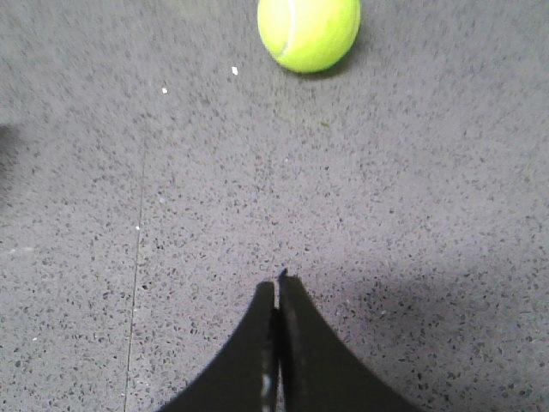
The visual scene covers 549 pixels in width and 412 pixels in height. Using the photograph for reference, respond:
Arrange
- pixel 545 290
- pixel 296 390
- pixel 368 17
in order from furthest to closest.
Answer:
pixel 368 17, pixel 545 290, pixel 296 390

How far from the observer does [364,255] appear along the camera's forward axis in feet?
0.797

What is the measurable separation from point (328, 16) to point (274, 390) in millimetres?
239

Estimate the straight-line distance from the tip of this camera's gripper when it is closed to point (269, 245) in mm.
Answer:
134

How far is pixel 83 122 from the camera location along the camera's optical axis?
301mm

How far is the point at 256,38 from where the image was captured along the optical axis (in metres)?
0.324

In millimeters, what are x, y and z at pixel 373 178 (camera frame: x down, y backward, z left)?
(-11, -264, -64)

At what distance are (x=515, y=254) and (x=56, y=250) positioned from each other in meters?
0.267

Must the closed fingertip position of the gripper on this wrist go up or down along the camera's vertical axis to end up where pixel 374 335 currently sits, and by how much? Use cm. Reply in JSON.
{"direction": "down", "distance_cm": 4.1}

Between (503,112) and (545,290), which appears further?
(503,112)

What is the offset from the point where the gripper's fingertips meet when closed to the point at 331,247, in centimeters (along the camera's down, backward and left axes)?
(-0.2, -13.0, -3.2)

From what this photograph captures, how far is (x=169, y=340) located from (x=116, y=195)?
10.0cm

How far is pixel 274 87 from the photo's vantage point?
30.2 cm

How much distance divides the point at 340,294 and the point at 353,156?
0.295ft

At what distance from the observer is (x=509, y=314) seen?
8.79 inches

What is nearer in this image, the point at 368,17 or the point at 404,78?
the point at 404,78

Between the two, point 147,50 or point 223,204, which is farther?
point 147,50

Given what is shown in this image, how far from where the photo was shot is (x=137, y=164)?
28.2cm

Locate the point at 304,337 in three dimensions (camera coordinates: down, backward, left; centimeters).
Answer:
(2.8, -8.3, -0.7)

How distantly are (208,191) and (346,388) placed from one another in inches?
8.34

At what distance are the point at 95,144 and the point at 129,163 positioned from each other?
0.100 ft

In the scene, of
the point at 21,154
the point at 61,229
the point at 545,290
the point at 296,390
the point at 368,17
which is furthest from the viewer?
the point at 368,17

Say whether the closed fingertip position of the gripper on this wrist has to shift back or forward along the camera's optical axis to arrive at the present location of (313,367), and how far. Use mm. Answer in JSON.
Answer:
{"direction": "back", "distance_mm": 44}

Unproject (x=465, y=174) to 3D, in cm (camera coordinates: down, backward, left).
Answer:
(-1.3, -26.1, -11.9)

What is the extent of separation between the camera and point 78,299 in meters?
0.244

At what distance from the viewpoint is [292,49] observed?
0.267 metres

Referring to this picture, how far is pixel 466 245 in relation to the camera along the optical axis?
24.1cm
